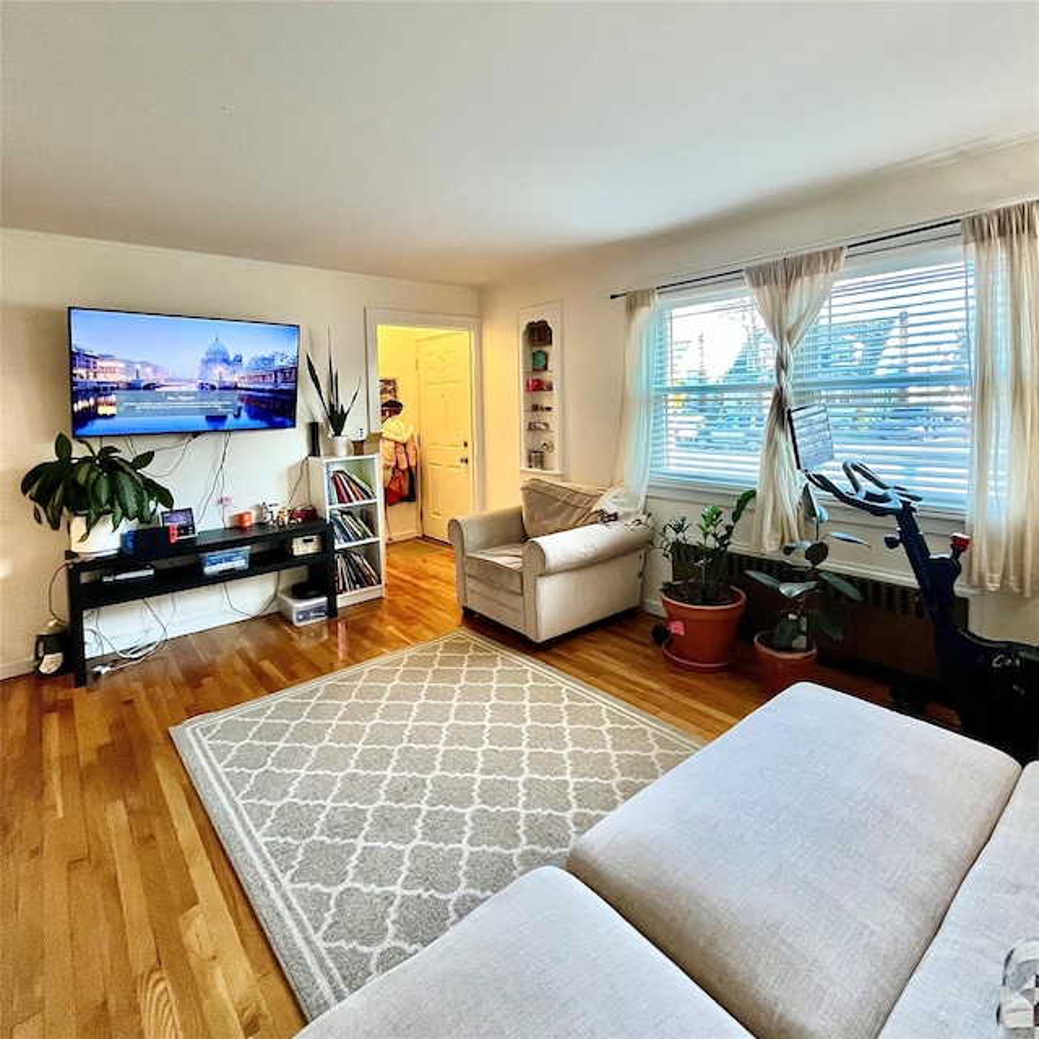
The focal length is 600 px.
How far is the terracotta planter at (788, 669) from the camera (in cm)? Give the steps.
Opposite edges: (768, 632), (768, 698)
Real span ~ 30.2 cm
Span in pixels = 698 - 632 = 66 px
Depth = focal length * real span / span in pixels = 600 * 30.2 / 66 = 274.5 cm
